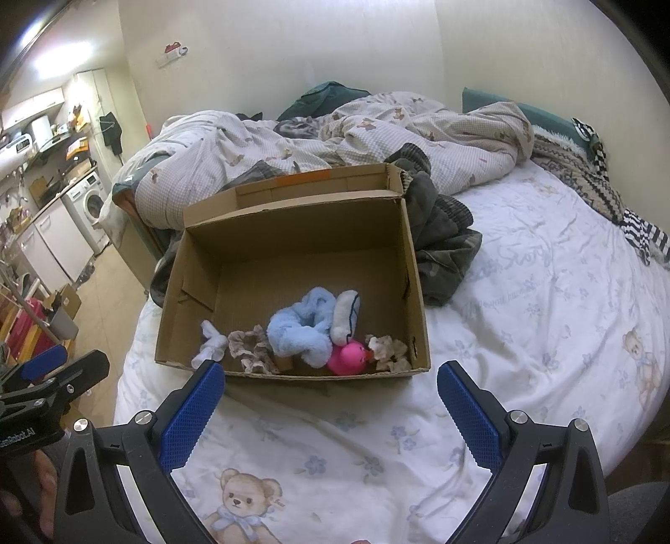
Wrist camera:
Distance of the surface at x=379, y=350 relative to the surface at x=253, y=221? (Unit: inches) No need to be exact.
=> 8 inches.
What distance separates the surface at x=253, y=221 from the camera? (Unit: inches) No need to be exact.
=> 12 inches.
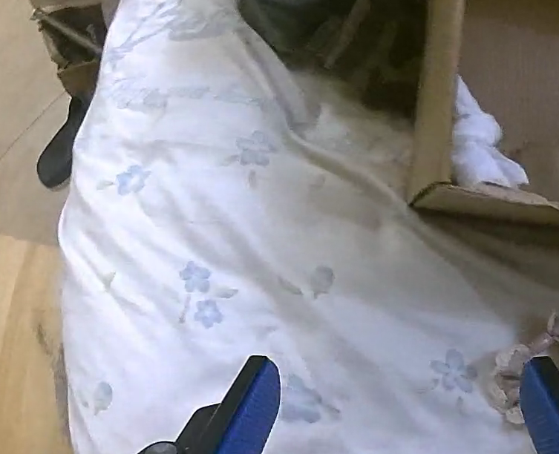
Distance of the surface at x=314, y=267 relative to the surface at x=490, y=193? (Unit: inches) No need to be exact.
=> 4 inches.
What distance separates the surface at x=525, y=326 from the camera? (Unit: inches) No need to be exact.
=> 8 inches.
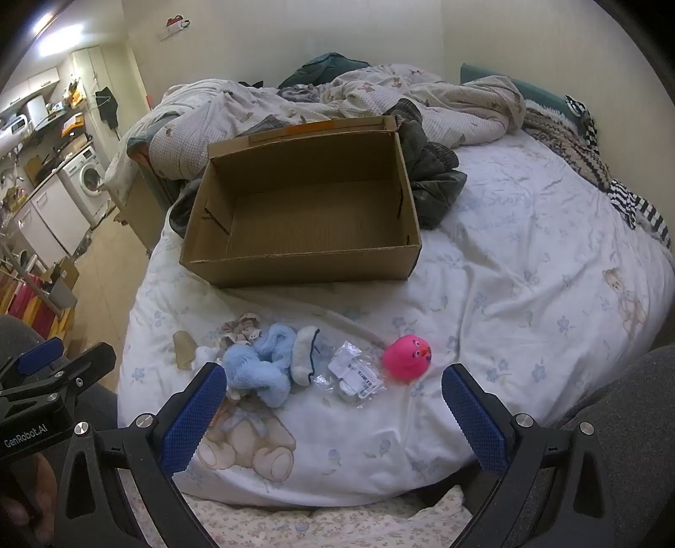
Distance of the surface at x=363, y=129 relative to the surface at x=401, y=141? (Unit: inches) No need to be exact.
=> 5 inches.
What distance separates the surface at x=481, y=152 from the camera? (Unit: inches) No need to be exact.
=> 22 inches.
